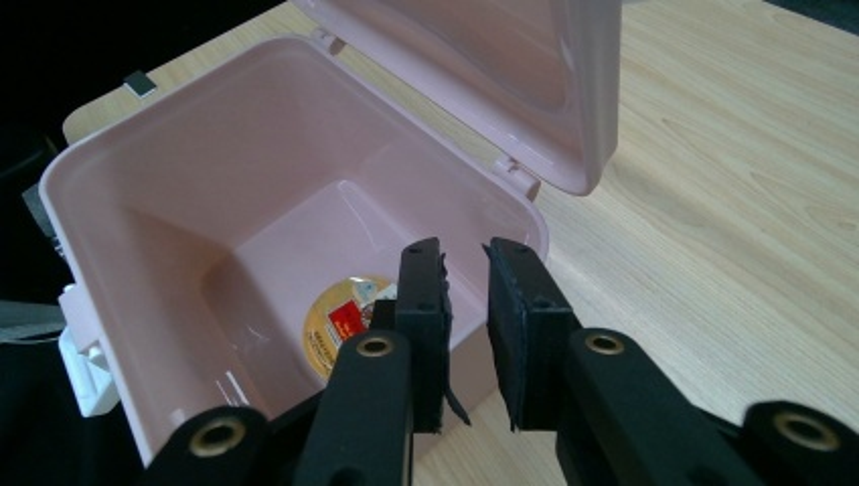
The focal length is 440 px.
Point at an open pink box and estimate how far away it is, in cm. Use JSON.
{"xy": [152, 191], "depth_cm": 26.7}
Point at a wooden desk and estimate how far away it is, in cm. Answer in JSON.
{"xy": [730, 183], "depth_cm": 31.0}
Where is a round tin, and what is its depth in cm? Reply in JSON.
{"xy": [339, 327], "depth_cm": 26.6}
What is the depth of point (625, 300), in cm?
27.6
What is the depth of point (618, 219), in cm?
30.7
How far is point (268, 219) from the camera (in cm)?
34.0
